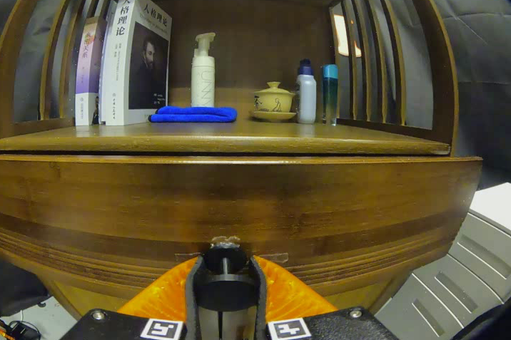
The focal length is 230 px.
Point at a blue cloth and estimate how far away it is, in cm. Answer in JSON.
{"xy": [170, 114], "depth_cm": 37.0}
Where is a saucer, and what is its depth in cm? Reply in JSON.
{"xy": [272, 116], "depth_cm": 40.1}
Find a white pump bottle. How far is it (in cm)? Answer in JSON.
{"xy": [202, 63], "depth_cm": 38.9}
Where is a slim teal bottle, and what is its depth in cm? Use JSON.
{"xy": [329, 82], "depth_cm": 41.2}
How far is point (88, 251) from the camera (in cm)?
16.0
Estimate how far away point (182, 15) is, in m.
0.45
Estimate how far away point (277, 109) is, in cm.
39.9
